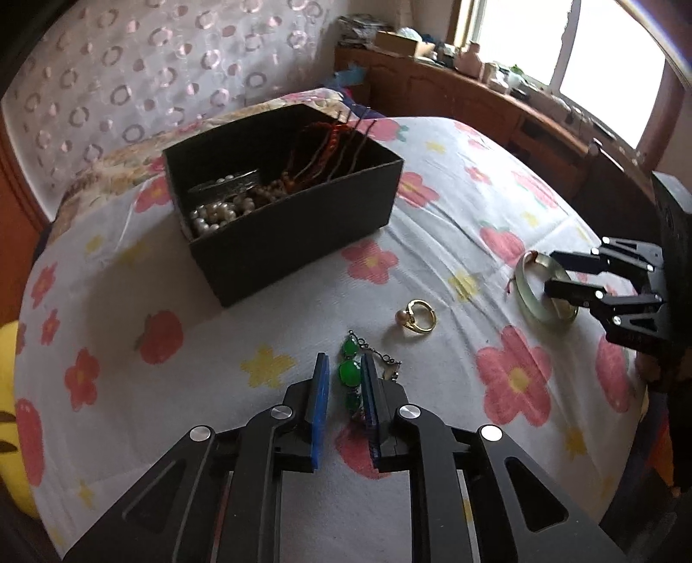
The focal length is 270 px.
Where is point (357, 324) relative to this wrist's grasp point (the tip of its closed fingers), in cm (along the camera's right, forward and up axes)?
(0.7, 1.6, 1.8)

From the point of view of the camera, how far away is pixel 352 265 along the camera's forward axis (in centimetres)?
16.8

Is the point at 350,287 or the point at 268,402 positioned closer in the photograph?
the point at 268,402

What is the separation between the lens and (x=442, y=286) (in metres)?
0.165

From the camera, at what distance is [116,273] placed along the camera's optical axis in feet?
0.493

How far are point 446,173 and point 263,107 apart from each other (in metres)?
1.106

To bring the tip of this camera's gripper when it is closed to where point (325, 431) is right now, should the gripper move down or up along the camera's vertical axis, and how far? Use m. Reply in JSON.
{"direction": "down", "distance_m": 0.030}

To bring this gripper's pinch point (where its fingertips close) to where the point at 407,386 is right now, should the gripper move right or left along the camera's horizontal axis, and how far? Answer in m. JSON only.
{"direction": "right", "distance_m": 0.032}

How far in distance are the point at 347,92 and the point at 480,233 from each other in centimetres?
136.4

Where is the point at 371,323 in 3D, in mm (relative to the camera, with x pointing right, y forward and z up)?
(14, 148, -16)

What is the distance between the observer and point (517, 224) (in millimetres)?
214

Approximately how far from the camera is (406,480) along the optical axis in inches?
4.07

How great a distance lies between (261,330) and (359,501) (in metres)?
0.103

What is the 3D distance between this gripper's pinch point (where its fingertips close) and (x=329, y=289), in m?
0.047

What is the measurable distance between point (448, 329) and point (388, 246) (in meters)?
0.069

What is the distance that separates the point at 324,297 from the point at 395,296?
0.140 feet

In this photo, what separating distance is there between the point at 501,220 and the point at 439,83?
1.413m

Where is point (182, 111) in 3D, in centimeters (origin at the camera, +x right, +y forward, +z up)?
(-109.5, 121.3, 123.0)

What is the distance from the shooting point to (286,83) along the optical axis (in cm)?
146.5

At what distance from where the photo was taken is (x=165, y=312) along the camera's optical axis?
13.9 cm

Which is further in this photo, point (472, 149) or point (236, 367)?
point (472, 149)

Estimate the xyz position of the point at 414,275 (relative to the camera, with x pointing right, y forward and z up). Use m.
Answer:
(0.045, 0.168, 0.012)

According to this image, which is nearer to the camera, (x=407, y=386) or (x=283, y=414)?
(x=283, y=414)

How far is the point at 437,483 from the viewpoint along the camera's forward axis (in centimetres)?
4.3

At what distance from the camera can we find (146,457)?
0.303 feet

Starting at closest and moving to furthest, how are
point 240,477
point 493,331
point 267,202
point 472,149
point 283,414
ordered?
point 240,477 < point 283,414 < point 493,331 < point 267,202 < point 472,149

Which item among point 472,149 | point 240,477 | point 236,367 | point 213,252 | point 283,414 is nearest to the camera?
point 240,477
